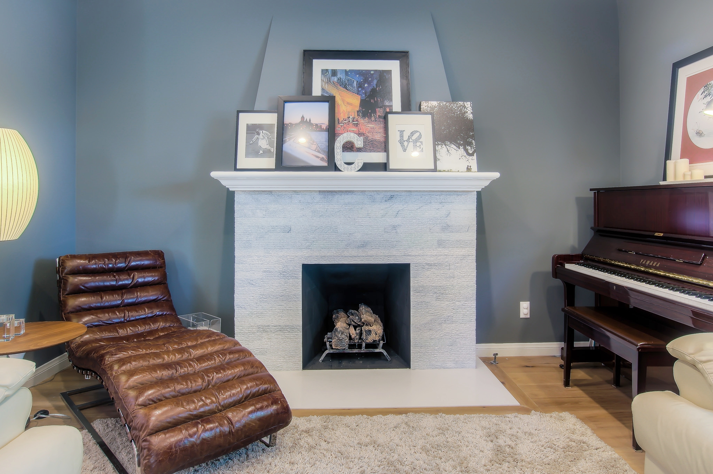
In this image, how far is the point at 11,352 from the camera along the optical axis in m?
1.42

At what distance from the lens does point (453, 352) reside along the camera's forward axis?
8.13 feet

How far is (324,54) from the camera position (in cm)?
260

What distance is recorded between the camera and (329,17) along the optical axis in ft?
8.70

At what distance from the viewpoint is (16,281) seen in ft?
7.19

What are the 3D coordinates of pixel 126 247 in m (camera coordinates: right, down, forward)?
(-1.62, 0.07, 2.69)

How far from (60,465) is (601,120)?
3413mm

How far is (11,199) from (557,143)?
3164 millimetres

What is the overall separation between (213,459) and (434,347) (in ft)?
4.88

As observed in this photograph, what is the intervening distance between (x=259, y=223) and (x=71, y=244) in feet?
4.53

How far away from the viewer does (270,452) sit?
1.63 meters

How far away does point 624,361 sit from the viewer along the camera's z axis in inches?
99.3

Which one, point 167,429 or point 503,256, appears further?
point 503,256

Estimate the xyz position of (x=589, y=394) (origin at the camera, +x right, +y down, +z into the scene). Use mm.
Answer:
(1324, 894, 2160)

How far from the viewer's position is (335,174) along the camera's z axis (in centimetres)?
229

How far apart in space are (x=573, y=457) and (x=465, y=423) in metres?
0.46

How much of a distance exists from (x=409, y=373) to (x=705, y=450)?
1.53 metres

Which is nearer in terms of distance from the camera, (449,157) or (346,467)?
(346,467)

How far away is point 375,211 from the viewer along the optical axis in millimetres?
2441

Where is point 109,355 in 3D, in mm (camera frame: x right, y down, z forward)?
(-1113, 535, 1718)

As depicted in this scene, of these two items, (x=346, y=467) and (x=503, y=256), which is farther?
(x=503, y=256)
